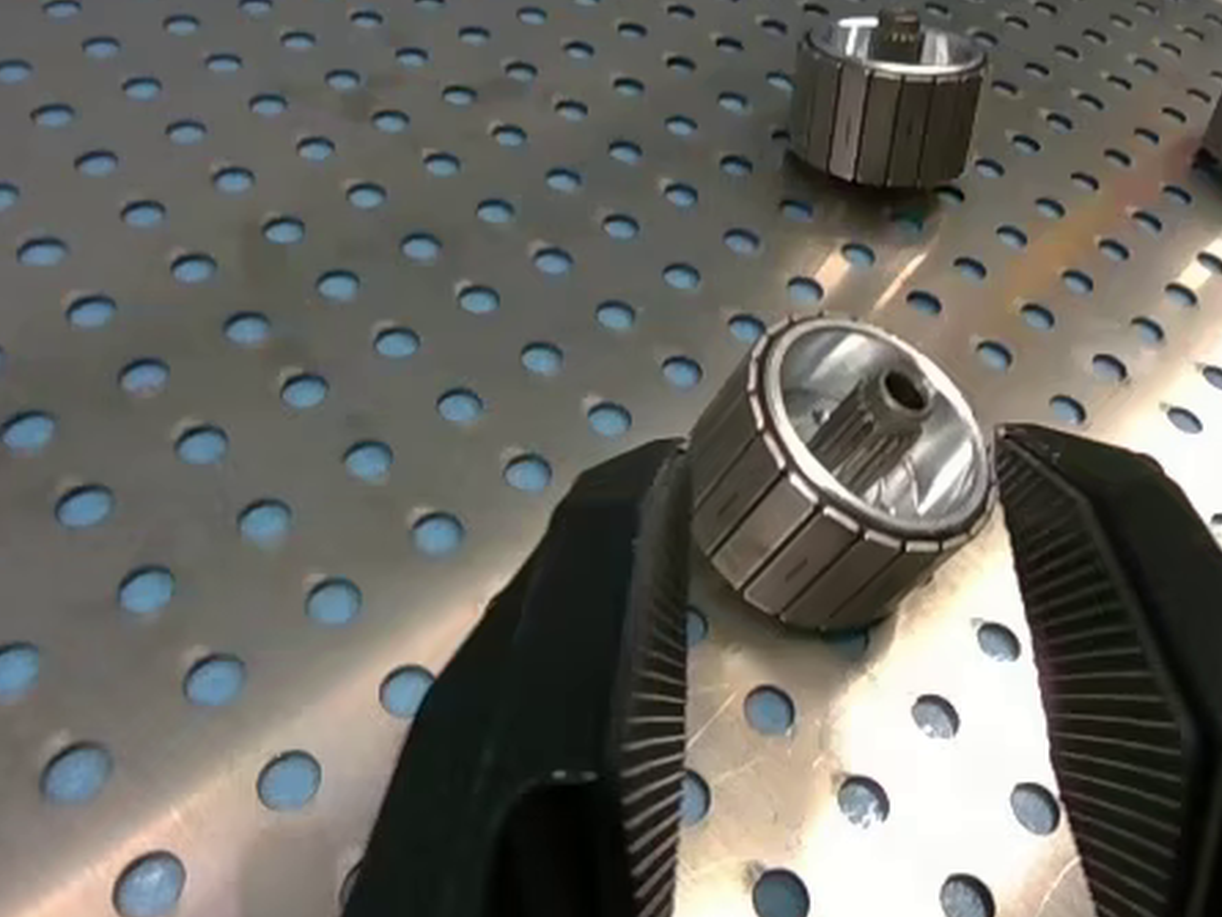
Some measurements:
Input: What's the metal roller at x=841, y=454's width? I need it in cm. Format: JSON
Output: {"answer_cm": 4.0}
